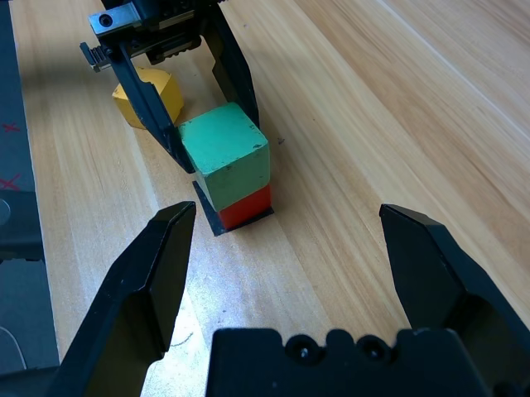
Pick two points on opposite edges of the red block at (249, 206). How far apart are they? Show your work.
Real span ≈ 4.1 cm
Edges: (222, 222), (271, 195)
Span in pixels = √((271 - 222)² + (222 - 195)²) = 56 px
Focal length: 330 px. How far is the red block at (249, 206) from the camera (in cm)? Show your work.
Distance = focal length × real span / span in pixels = 330 × 4.1 / 56 = 24.2 cm
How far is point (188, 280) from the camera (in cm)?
23.2
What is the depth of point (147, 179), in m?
0.274
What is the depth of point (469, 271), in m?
0.083
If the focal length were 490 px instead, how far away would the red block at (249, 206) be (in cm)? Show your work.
Distance = focal length × real span / span in pixels = 490 × 4.1 / 56 = 35.9 cm
